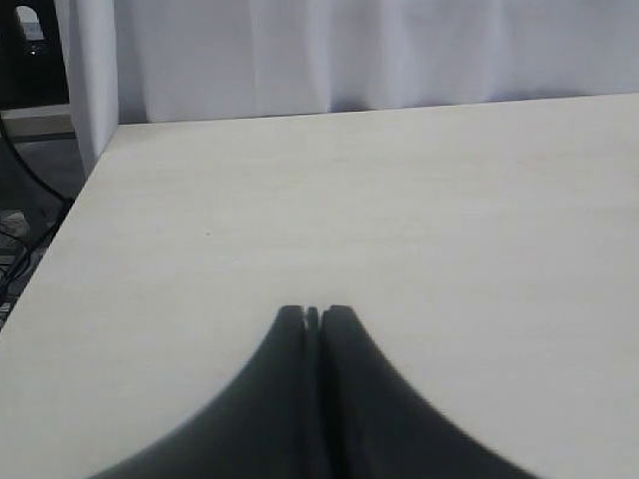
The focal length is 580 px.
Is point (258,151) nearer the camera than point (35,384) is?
No.
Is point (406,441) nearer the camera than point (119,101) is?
Yes.
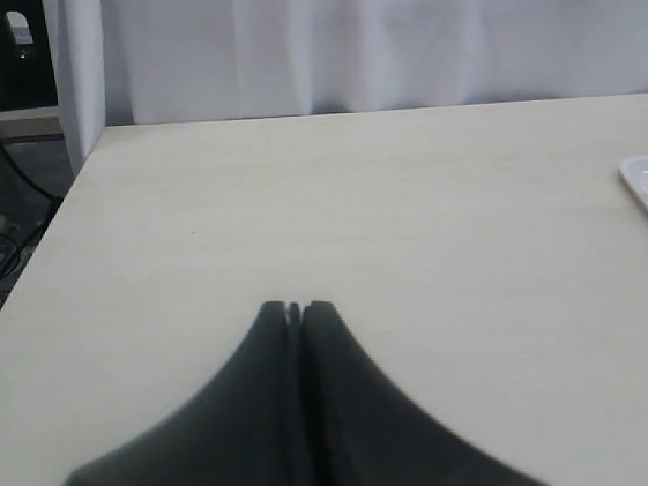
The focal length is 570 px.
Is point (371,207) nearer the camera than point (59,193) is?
Yes.
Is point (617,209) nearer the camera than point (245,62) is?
Yes.
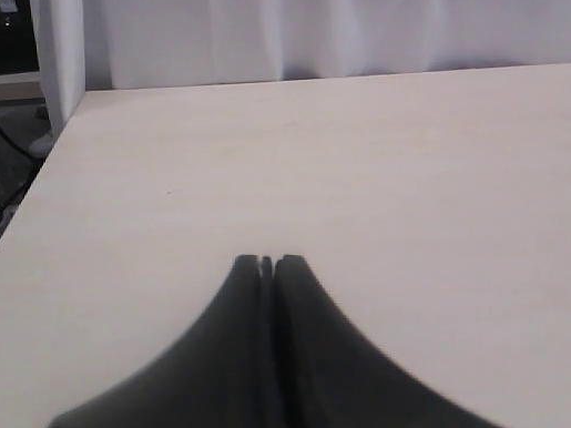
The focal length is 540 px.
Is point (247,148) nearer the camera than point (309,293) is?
No.
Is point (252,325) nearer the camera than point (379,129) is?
Yes.
